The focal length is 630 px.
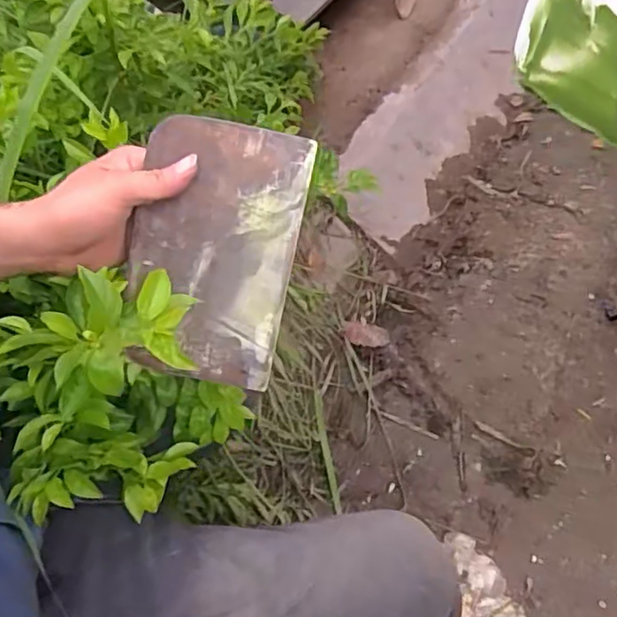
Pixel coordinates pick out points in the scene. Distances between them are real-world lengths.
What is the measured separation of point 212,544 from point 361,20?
1232mm

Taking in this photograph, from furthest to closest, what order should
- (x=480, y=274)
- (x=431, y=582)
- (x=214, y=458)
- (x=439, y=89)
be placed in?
(x=439, y=89), (x=480, y=274), (x=214, y=458), (x=431, y=582)

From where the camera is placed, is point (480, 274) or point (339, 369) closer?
point (339, 369)

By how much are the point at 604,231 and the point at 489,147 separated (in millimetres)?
302

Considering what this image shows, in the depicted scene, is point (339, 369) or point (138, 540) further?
point (339, 369)

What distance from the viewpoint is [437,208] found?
4.183 feet

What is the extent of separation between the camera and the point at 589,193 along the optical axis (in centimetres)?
131.1

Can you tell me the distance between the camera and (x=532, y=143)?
1396 mm

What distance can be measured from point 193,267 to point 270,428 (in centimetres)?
55.6

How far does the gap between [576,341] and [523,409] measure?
18.0 centimetres

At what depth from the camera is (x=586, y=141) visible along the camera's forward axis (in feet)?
4.50

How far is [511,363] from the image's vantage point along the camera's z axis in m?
1.10

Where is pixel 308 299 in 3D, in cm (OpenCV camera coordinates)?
(0.1, -1.6, 109.9)

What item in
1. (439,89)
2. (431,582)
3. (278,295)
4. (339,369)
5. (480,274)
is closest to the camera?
(278,295)

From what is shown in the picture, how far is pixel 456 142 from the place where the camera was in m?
1.35

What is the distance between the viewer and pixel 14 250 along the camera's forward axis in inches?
16.99

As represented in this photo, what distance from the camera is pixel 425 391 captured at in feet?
3.57

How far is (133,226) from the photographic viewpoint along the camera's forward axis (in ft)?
1.50

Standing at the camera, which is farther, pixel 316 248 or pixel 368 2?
pixel 368 2

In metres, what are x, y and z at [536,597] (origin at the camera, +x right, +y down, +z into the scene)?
(0.328, 0.416, 0.915)

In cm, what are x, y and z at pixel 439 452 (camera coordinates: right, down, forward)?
(21.2, 23.2, 102.5)

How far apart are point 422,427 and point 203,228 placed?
0.70 m

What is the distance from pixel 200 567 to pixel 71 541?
117mm
